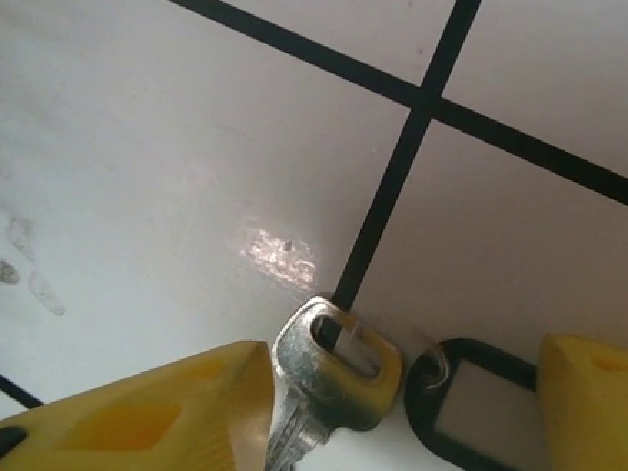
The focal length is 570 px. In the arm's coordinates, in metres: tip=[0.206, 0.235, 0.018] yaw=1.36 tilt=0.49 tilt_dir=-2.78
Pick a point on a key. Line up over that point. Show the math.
Key: at (335, 361)
Where the gripper would land: (416, 349)
Error right in the picture ≈ -0.015 m
Error up in the picture ≈ -0.004 m
Picture right, in the arm's axes = (cos(yaw), sin(yaw)) = (cos(1.36), sin(1.36)) = (0.209, 0.978)
Picture up, in the arm's axes = (-sin(yaw), cos(yaw)) = (-0.978, 0.209)
Move = error right · picture right + error up · picture up = -0.015 · (0.209, 0.978) + (-0.004) · (-0.978, 0.209) = (0.001, -0.016) m
Goal = tip + move = (0.206, 0.235) + (0.001, -0.016) = (0.207, 0.219) m
Length of the move = √(0.001² + (-0.016)²) = 0.016 m
Lined up to begin with (within 0.02 m)? 0.016 < 0.02, so yes
